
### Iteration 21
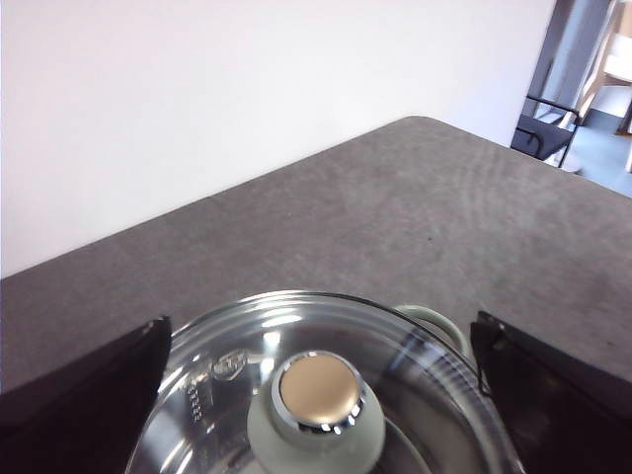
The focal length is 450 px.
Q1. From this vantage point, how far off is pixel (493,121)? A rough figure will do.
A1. In camera coordinates, pixel (493,121) has a depth of 1375 mm.

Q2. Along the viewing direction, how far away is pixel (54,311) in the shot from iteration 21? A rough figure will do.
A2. The range from the camera to pixel (54,311) in the shot from iteration 21 is 504 mm.

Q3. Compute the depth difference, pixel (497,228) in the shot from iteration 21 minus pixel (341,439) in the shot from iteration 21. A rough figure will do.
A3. The depth of pixel (497,228) in the shot from iteration 21 exceeds that of pixel (341,439) in the shot from iteration 21 by 449 mm.


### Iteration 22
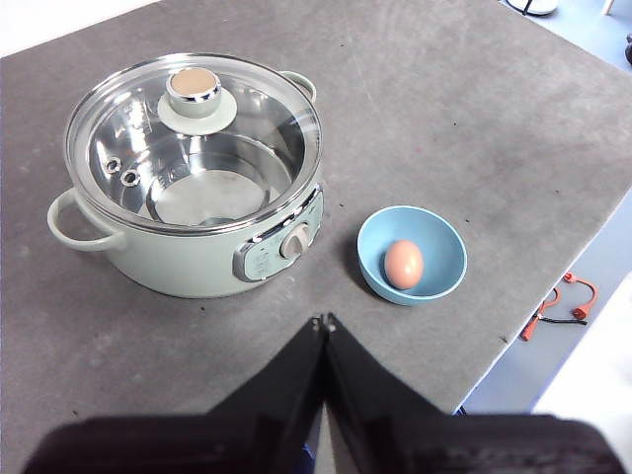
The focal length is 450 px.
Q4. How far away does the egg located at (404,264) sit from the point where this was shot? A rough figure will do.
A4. From the lens, the egg located at (404,264) is about 489 mm away.

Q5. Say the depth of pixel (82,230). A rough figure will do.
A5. The distance from the camera to pixel (82,230) is 529 mm.

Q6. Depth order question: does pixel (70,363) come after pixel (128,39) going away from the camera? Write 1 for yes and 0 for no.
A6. 0

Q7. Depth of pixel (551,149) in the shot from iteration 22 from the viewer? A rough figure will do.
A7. The distance from the camera to pixel (551,149) in the shot from iteration 22 is 671 mm.

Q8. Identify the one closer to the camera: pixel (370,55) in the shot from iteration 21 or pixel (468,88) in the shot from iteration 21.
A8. Between pixel (370,55) in the shot from iteration 21 and pixel (468,88) in the shot from iteration 21, the one that comes first in depth is pixel (370,55) in the shot from iteration 21.

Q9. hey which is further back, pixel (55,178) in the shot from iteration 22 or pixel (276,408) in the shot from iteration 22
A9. Between pixel (55,178) in the shot from iteration 22 and pixel (276,408) in the shot from iteration 22, the one lying at greater depth is pixel (55,178) in the shot from iteration 22.

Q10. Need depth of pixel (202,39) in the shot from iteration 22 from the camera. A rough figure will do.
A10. Pixel (202,39) in the shot from iteration 22 lies at roughly 745 mm from the camera.

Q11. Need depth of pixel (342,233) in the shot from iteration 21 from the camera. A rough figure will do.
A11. Measured from the camera, pixel (342,233) in the shot from iteration 21 is 646 mm away.

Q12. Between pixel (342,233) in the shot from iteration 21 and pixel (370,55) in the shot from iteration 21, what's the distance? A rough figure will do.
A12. Pixel (370,55) in the shot from iteration 21 lies at a distance from pixel (342,233) in the shot from iteration 21 of about 370 mm.

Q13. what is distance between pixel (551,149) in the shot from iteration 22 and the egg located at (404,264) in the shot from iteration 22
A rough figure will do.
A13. In the real scene, pixel (551,149) in the shot from iteration 22 and the egg located at (404,264) in the shot from iteration 22 are separated by 349 mm, point to point.

